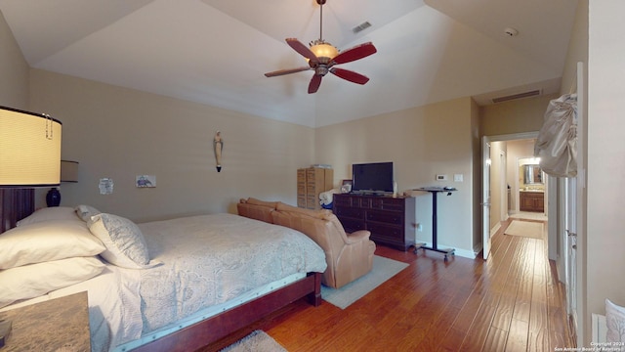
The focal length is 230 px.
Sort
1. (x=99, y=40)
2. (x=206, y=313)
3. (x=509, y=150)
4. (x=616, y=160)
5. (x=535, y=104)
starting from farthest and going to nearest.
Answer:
(x=509, y=150) > (x=535, y=104) > (x=99, y=40) > (x=206, y=313) > (x=616, y=160)

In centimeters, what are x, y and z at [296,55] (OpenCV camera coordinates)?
(-27, -199, 382)

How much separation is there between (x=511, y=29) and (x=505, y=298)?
2897mm

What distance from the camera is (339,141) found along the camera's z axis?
5.83 meters

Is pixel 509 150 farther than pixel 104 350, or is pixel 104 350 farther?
pixel 509 150

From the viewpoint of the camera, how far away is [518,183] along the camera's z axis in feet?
28.2

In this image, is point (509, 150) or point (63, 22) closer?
point (63, 22)

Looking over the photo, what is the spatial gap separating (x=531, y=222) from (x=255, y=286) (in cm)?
839

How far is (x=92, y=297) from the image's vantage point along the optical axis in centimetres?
125

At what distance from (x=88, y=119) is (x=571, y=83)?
5.68 meters

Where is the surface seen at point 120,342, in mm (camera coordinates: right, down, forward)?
(-1066, 925, 1288)

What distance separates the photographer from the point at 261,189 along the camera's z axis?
17.3 ft

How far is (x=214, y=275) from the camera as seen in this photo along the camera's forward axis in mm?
1722

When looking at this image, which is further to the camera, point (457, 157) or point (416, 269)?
point (457, 157)

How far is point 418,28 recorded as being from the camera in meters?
3.18

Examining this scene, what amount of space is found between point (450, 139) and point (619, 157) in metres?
3.03

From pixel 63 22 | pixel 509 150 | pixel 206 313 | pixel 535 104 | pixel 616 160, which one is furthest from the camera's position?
pixel 509 150

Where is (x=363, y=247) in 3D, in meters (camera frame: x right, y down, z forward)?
(0.66, 0.92, 2.98)

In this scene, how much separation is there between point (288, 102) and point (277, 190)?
2050 millimetres

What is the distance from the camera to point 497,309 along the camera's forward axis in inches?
93.2

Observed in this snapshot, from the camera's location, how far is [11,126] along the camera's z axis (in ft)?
2.62

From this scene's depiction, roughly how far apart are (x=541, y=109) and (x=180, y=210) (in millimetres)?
6314

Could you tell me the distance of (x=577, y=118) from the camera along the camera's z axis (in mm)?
1480
